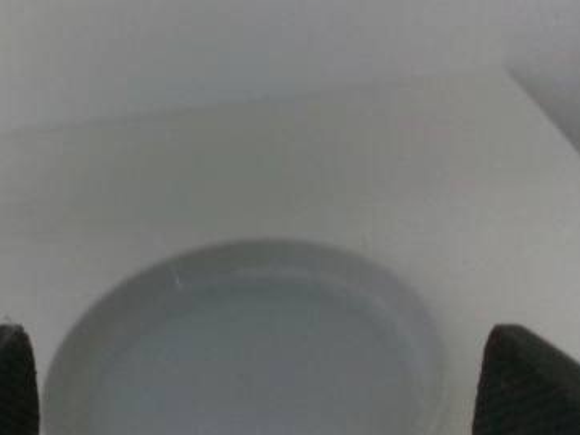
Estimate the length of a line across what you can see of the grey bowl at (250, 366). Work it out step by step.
True span: about 18.3 cm
Edges: (55, 358), (445, 358)
Apparent span = 445 - 55 = 390 px
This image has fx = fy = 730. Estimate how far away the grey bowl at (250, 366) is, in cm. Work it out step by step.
Depth = focal length * true span / apparent span = 730 * 18.3 / 390 = 34.3 cm
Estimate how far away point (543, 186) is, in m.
0.460
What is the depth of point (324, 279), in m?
0.396
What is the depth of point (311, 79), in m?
0.633
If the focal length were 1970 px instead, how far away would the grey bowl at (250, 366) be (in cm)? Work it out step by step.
Depth = focal length * true span / apparent span = 1970 * 18.3 / 390 = 92.4 cm
